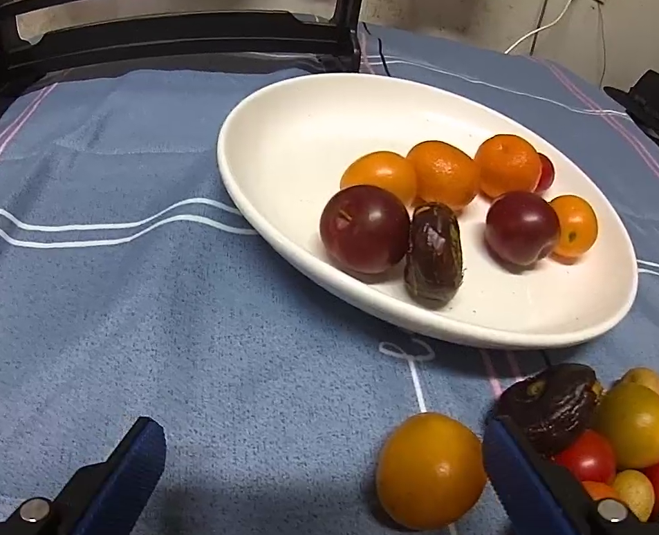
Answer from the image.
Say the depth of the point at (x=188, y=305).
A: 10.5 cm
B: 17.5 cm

B: 17.5 cm

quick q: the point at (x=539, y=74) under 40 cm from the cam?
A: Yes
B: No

B: No

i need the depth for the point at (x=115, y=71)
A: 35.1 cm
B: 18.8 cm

A: 35.1 cm

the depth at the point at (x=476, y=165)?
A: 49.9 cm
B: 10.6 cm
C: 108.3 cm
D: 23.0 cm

D: 23.0 cm

